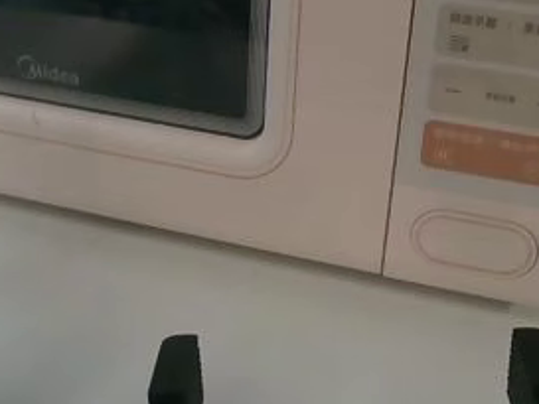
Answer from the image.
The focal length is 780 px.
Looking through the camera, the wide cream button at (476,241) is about 35.4 cm away.
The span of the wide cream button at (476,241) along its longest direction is 5.7 cm.
